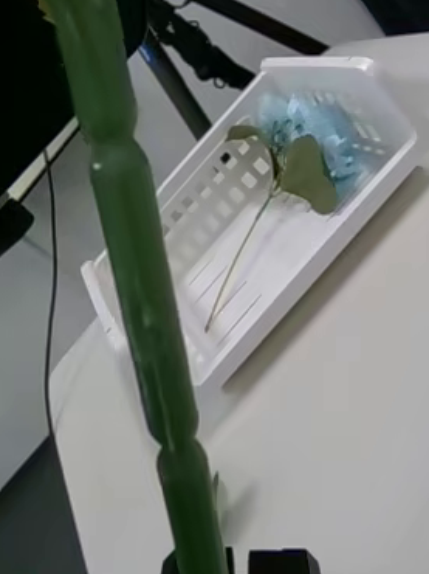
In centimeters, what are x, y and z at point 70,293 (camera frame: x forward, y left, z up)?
(229.9, 53.8, -2.4)

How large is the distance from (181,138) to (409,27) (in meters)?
1.297

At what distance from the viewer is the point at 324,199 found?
0.643 metres

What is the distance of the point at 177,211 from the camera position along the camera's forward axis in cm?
79.0

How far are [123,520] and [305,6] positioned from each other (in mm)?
2168

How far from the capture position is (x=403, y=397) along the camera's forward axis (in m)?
0.455

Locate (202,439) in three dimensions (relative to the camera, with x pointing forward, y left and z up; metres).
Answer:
(0.601, 0.012, -0.149)

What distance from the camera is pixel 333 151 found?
644 mm

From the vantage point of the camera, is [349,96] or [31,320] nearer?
[349,96]

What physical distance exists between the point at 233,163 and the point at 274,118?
96 mm

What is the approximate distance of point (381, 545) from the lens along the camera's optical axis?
397 millimetres

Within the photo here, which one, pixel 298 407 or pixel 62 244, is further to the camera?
pixel 62 244

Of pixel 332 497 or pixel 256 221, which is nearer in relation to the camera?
pixel 332 497

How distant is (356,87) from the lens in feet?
1.971

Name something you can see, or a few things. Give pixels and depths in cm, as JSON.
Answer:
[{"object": "blue flower", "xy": [315, 131], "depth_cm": 65.3}]

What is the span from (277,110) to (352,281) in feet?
0.833

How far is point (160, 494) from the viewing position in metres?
0.597

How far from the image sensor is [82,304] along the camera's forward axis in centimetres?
232.9
